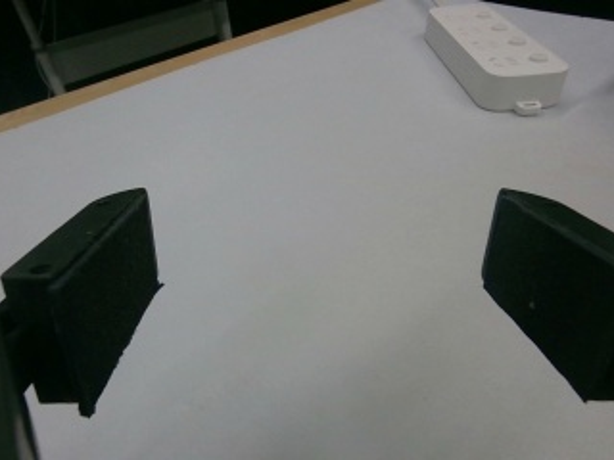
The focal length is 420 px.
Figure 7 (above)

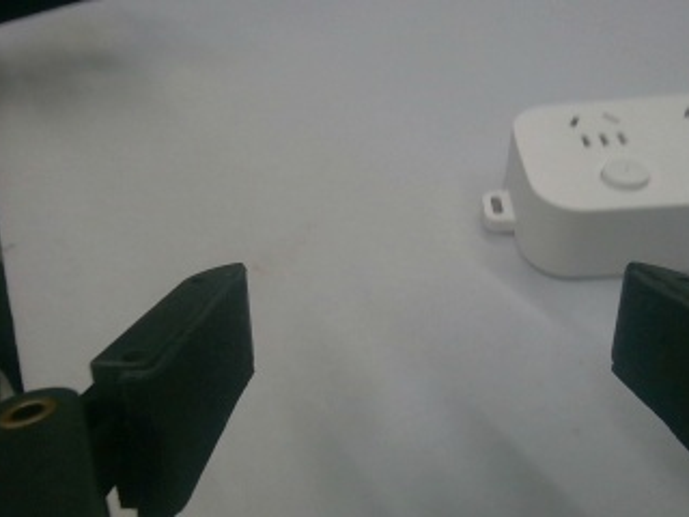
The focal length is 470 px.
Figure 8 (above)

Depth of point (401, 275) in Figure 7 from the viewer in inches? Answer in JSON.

{"estimate_in": 9.2}

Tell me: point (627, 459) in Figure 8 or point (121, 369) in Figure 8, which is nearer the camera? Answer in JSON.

{"estimate": "point (121, 369) in Figure 8"}

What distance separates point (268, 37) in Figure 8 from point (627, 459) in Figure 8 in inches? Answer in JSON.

{"estimate_in": 16.0}

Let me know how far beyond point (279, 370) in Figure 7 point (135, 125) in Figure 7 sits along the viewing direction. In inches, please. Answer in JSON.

{"estimate_in": 7.8}

